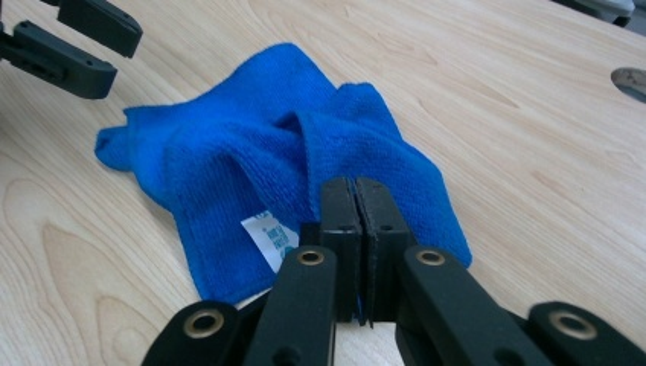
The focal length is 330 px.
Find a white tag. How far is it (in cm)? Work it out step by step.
Location: (275, 238)
Endpoints: (257, 247), (286, 228)
Size in pixels = sqrt((286 - 257)^2 + (247 - 228)^2) = 35 px
Actual size: about 1.6 cm
Distance from the camera = focal length * actual size / size in pixels = 330 * 1.6 / 35 = 15.1 cm
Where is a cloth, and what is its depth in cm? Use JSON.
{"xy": [232, 154], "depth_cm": 15.2}
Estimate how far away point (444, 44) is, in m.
0.292
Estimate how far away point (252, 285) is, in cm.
15.6
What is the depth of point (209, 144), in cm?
15.6
